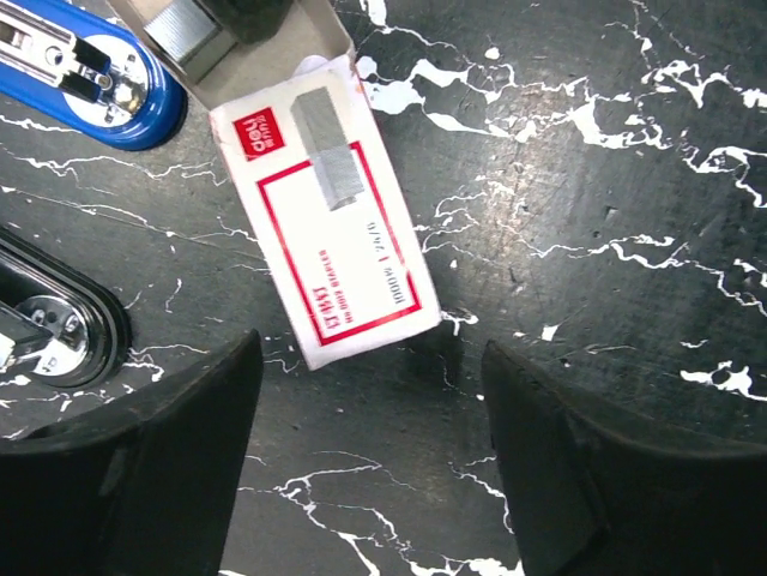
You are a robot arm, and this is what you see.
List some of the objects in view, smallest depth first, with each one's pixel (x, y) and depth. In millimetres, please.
1. silver staple strip: [314, 114]; 111 mm
2. blue stapler: [79, 69]; 130 mm
3. black stapler: [59, 328]; 162 mm

